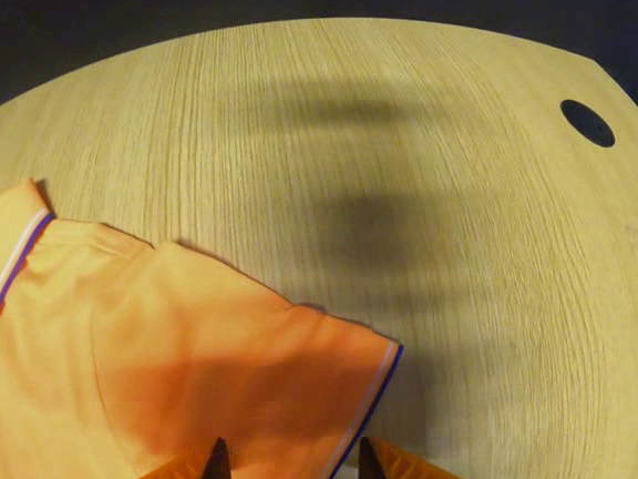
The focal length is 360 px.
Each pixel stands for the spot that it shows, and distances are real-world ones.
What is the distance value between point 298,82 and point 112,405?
219mm

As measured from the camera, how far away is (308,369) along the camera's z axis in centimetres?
13.1

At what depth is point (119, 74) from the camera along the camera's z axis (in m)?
0.216

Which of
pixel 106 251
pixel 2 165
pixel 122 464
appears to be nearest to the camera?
pixel 122 464

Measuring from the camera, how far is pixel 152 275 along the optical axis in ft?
0.468

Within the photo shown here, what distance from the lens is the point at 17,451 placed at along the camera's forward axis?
103 millimetres

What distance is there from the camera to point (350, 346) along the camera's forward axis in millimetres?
135

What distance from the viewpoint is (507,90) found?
0.203 m

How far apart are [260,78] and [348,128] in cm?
7.3

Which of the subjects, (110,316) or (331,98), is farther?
(331,98)

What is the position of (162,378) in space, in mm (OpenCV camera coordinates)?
(-65, 64, 126)

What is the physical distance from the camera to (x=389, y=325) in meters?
0.137

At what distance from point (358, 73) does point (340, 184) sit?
0.329 feet

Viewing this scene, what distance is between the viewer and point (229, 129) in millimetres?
181

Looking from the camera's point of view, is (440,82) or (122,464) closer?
(122,464)

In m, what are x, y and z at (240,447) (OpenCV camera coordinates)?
(-0.030, 0.094, 0.117)

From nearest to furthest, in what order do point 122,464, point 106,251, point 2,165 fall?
1. point 122,464
2. point 106,251
3. point 2,165

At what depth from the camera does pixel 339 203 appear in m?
0.160

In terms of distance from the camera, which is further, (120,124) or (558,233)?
(120,124)

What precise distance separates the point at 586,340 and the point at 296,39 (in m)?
0.277

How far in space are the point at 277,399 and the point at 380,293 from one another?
6.4 cm

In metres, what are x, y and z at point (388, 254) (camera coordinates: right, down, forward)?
(0.030, 0.007, 0.150)

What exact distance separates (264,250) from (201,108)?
0.371ft
